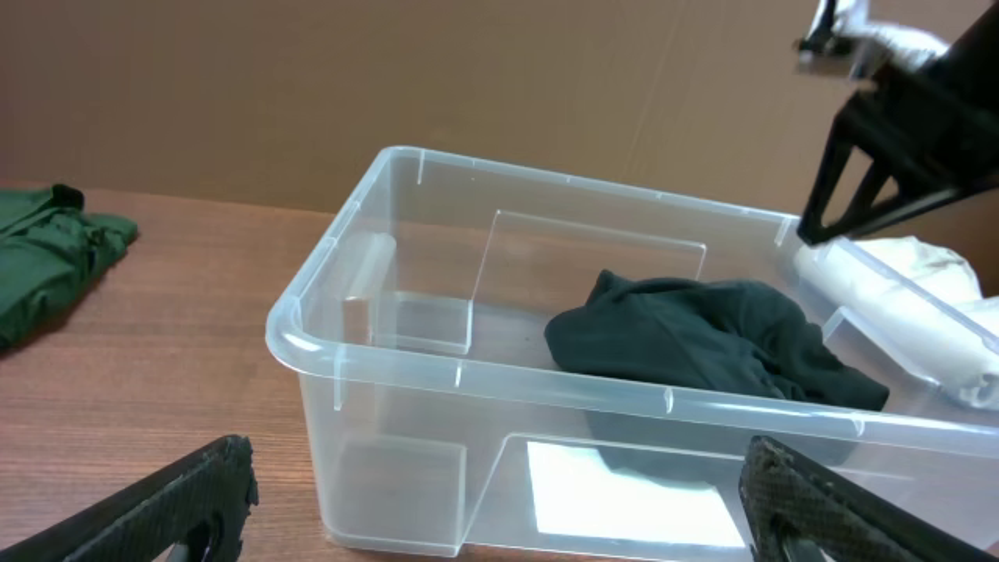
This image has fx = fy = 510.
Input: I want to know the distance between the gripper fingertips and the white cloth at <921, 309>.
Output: approximately 35.7 cm
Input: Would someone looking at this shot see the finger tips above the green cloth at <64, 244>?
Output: no
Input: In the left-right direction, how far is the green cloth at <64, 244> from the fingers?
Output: 33.1 cm left
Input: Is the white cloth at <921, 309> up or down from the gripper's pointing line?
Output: down
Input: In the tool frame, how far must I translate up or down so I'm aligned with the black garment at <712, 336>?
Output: 12.4 cm down
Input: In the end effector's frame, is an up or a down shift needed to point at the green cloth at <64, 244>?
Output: down
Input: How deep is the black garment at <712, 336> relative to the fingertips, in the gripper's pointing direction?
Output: approximately 24.1 cm
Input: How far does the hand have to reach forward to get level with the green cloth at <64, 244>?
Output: approximately 28.1 cm
